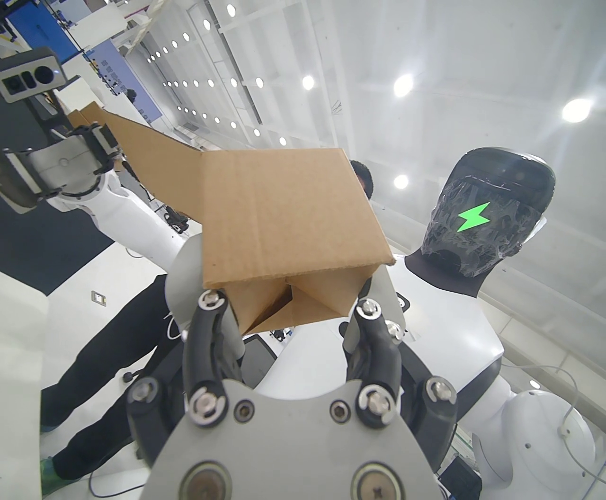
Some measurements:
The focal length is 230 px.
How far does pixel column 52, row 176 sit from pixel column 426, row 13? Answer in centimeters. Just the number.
382
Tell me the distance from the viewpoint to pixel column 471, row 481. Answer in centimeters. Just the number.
216
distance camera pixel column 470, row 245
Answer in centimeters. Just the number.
36
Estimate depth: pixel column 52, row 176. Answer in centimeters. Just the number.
21
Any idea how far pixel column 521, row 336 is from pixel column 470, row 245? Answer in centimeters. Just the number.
600
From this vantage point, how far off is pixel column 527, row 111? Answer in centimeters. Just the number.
243
